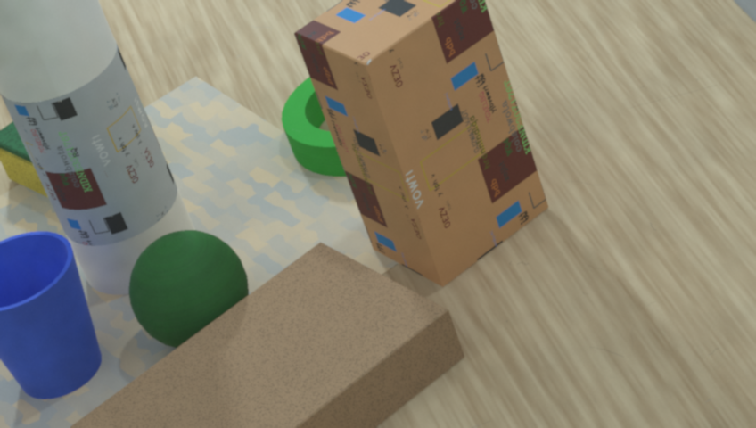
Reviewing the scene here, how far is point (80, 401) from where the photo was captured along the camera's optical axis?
135.3 cm

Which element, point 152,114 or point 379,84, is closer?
point 379,84

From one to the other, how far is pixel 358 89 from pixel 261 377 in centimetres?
16.9

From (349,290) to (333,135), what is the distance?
0.097 meters

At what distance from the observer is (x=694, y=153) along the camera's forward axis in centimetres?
137.4

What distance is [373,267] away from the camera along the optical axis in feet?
4.513

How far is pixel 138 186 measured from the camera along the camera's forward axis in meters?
1.392

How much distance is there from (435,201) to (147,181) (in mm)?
193

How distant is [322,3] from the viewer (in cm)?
165.2

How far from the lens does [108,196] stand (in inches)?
54.53

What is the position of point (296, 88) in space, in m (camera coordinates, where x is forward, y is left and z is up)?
(1.520, 0.054, 0.084)

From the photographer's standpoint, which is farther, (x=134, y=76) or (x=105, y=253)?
(x=134, y=76)

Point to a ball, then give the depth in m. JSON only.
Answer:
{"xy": [184, 284], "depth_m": 1.315}

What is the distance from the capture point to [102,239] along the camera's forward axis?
1403 mm

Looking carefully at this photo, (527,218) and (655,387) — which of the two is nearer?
(655,387)

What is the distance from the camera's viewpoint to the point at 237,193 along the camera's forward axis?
148.4cm

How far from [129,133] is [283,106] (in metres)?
0.198

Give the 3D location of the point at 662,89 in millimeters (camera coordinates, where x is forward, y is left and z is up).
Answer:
(1438, -180, 79)
